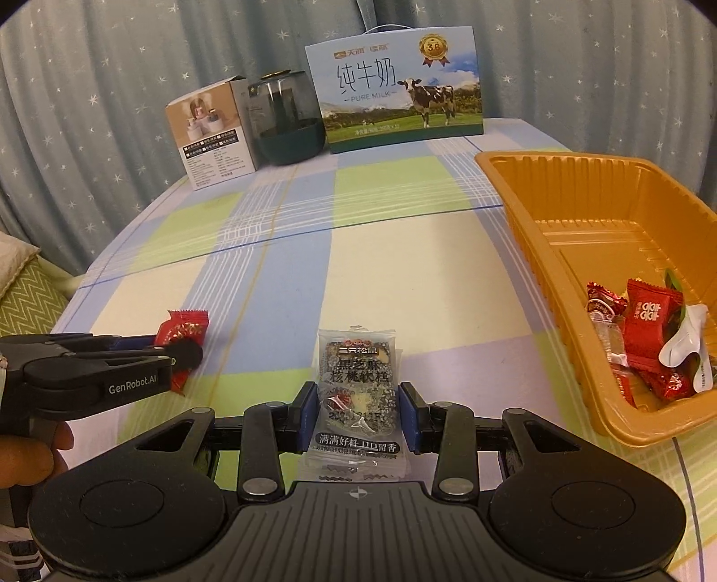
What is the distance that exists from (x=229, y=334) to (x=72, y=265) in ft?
4.05

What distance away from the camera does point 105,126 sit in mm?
618

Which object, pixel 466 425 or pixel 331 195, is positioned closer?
pixel 466 425

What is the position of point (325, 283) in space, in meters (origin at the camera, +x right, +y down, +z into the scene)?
(-0.027, -0.022, 0.276)

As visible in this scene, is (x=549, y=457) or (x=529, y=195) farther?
(x=529, y=195)

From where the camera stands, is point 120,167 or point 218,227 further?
point 120,167

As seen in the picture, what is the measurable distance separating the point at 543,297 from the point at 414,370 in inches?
4.45

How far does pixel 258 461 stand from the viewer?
0.07 metres

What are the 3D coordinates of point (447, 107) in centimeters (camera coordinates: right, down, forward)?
(14.9, -33.8, 47.2)

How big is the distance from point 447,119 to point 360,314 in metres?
0.43

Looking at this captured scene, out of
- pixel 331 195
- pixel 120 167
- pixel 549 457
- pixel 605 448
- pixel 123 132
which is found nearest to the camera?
pixel 549 457

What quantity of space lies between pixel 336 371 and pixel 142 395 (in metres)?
0.10

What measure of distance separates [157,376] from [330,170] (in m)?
0.41

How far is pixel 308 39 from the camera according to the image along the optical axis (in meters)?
0.56

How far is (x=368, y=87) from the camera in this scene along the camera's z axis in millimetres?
455

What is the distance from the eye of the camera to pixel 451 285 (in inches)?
9.71

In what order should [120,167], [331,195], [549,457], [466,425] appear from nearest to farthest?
[549,457] < [466,425] < [331,195] < [120,167]

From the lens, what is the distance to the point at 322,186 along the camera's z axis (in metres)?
0.42

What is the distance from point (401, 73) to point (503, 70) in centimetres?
32.1

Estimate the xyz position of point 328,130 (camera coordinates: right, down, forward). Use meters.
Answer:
(-0.049, -0.301, 0.506)

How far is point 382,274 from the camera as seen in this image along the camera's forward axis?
27.2 centimetres

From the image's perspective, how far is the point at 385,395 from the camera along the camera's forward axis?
5.40 inches

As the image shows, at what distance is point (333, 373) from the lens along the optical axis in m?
0.14
